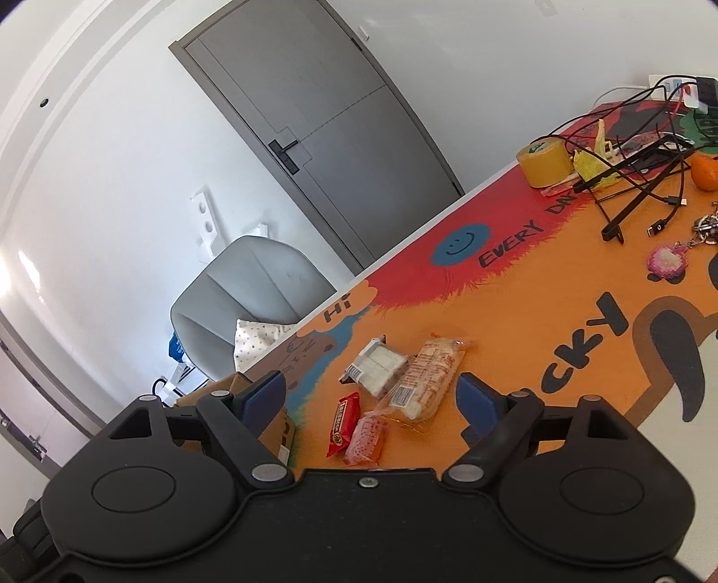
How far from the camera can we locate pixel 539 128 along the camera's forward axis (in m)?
0.888

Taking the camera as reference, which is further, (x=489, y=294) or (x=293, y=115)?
(x=293, y=115)

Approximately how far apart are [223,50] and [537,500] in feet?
6.943

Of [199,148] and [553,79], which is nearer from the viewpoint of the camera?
[553,79]

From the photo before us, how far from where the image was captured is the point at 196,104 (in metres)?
1.480

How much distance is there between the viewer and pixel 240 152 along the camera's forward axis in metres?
1.655

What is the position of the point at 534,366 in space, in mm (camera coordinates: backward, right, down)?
(-242, 133, 57)

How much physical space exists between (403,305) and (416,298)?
0.064ft

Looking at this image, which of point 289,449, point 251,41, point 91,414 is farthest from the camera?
point 91,414

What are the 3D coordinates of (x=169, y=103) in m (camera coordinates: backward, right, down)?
(-1.434, -1.141, -1.102)

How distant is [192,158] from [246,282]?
45.35 inches

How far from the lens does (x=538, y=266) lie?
322mm

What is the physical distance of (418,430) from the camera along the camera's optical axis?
264 mm

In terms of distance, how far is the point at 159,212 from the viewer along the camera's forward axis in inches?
66.09

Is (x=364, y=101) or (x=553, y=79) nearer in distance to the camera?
(x=553, y=79)

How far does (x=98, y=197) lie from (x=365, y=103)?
175.4 centimetres

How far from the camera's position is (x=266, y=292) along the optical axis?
3.283 feet

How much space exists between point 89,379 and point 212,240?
175.5 cm

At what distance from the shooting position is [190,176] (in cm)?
164.1

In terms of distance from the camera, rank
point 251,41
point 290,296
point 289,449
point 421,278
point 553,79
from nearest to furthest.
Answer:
point 289,449
point 421,278
point 553,79
point 290,296
point 251,41

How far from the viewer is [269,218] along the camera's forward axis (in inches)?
72.66

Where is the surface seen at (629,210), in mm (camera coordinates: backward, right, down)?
(-268, 278, -91)

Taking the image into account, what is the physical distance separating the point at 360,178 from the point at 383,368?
170.6cm
